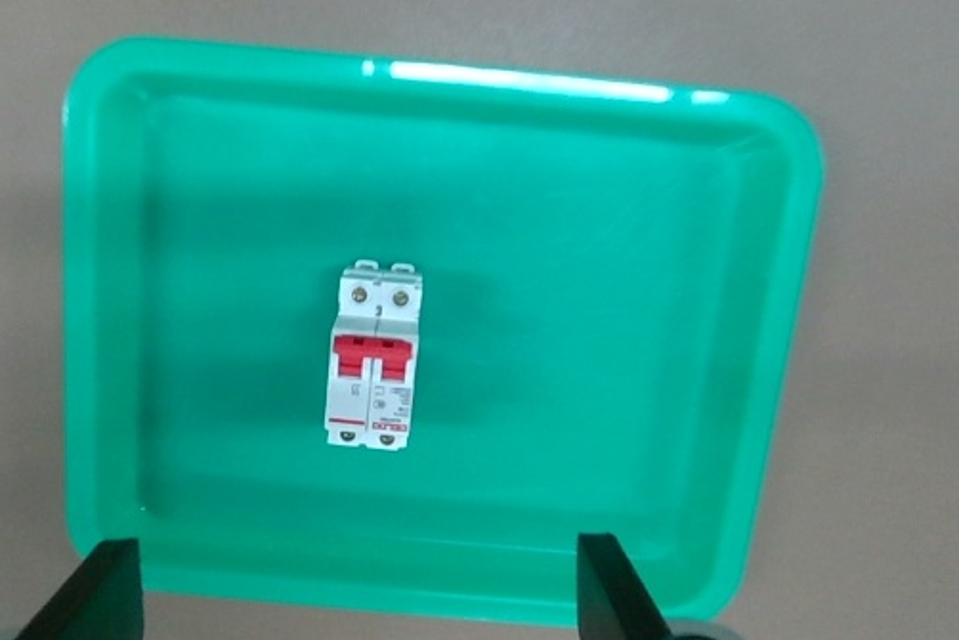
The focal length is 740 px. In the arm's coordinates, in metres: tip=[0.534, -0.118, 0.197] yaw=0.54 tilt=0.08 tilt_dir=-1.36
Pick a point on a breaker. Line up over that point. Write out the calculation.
Breaker: pixel (375, 335)
Spot straight below the gripper: (385, 365)
Gap right in the picture ≈ -0.004 m
Gap up in the picture ≈ 0.011 m
Picture right, in the arm's axes = (cos(yaw), sin(yaw)) = (cos(0.54), sin(0.54)) = (0.858, 0.514)
Picture up, in the arm's axes = (-sin(yaw), cos(yaw)) = (-0.514, 0.858)
Move = gap right · picture right + gap up · picture up = -0.004 · (0.858, 0.514) + 0.011 · (-0.514, 0.858) = (-0.009, 0.007) m
Goal = tip + move = (0.534, -0.118) + (-0.009, 0.007) = (0.525, -0.111) m
Length of the move = √((-0.009)² + 0.007²) = 0.011 m
Lined up before moving (within 0.02 m)? 0.011 < 0.02, so yes
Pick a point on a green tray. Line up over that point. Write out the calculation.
Green tray: pixel (604, 234)
Spot straight below the gripper: (385, 365)
Gap right in the picture ≈ 0.102 m
Gap up in the picture ≈ 0.044 m
Picture right, in the arm's axes = (cos(yaw), sin(yaw)) = (cos(0.54), sin(0.54)) = (0.858, 0.514)
Picture up, in the arm's axes = (-sin(yaw), cos(yaw)) = (-0.514, 0.858)
Move = gap right · picture right + gap up · picture up = 0.102 · (0.858, 0.514) + 0.044 · (-0.514, 0.858) = (0.065, 0.090) m
Goal = tip + move = (0.534, -0.118) + (0.065, 0.090) = (0.599, -0.028) m
Length of the move = √(0.065² + 0.090²) = 0.111 m
Lined up before moving (within 0.02 m)? 0.111 ≥ 0.02, so no
